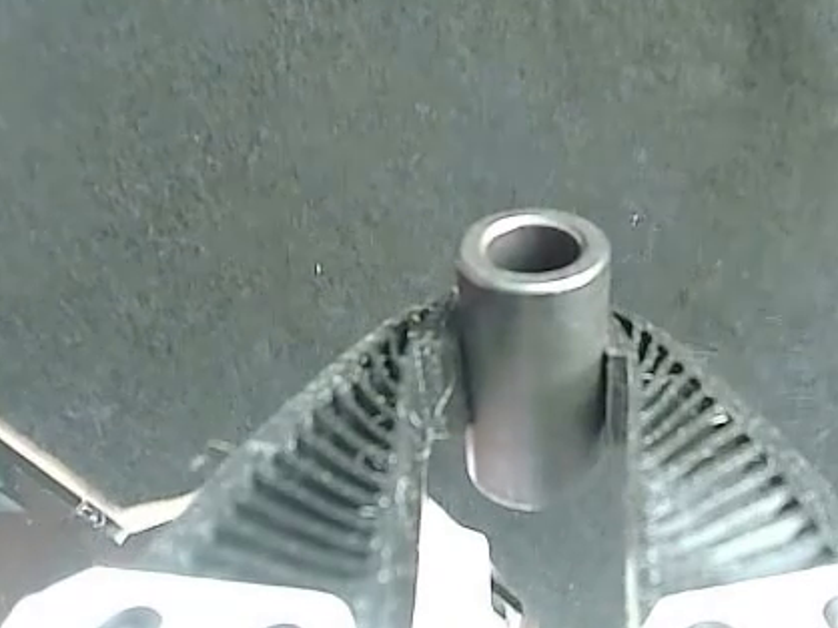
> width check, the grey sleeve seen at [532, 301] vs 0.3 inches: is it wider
Yep.
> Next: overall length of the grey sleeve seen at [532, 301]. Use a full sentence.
A ruler laid along the grey sleeve seen at [532, 301] would read about 1.7 inches.
